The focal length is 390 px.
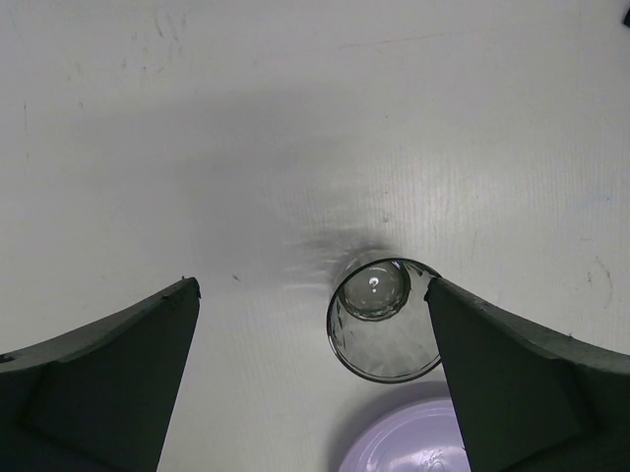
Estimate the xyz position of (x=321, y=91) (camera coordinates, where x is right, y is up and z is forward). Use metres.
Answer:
(0.003, 0.118, 0.301)

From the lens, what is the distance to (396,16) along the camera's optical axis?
0.958ft

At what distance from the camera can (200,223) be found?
0.32 m

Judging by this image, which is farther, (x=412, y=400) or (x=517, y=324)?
(x=412, y=400)

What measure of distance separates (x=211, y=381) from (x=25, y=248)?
0.19m

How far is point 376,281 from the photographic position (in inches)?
12.59

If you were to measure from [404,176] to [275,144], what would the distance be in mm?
107

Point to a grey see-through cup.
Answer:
[381, 320]

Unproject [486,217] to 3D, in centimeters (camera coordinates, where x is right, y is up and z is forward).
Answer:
(14.0, 2.0, 31.8)

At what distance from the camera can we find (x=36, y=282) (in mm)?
327

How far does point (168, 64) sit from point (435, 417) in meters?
0.36

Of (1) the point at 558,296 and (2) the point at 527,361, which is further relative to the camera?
(1) the point at 558,296

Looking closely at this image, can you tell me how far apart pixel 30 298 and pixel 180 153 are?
0.603ft

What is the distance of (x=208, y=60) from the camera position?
0.30 metres

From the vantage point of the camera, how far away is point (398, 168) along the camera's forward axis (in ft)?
1.02

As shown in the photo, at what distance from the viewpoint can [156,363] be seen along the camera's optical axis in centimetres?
10.9

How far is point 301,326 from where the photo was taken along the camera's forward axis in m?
0.33

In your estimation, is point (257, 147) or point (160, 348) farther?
point (257, 147)
